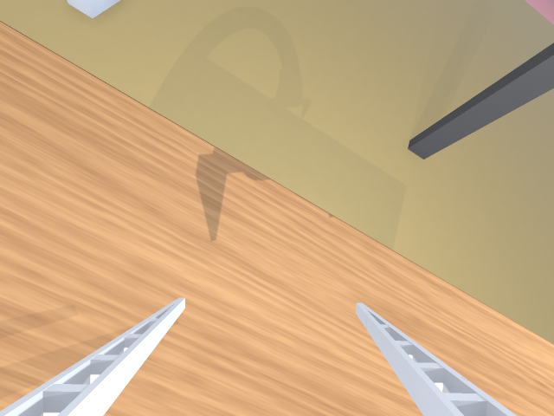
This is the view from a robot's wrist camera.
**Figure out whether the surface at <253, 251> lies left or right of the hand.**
From what I can see, left.

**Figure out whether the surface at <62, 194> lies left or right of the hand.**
From what I can see, left.

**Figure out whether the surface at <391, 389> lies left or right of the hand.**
From what I can see, right.

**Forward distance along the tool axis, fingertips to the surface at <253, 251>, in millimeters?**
About 64 mm along the axis.

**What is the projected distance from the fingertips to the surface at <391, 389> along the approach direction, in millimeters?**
I'd say 60 mm.

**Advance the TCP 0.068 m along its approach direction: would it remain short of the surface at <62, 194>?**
No

